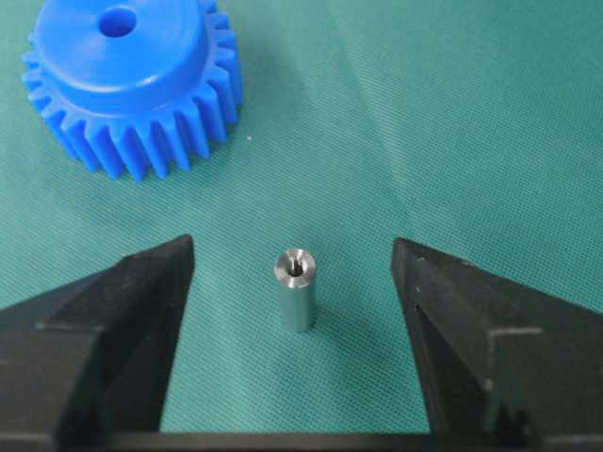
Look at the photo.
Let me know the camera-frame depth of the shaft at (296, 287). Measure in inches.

6.6 in, roughly.

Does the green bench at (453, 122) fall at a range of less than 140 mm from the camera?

No

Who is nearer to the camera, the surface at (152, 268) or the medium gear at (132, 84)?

Pretty sure it's the surface at (152, 268).

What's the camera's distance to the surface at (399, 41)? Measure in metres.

The surface at (399, 41) sits about 0.263 m away.

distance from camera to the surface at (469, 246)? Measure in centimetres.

It's about 22.3 cm away.

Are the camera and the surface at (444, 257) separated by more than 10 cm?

Yes

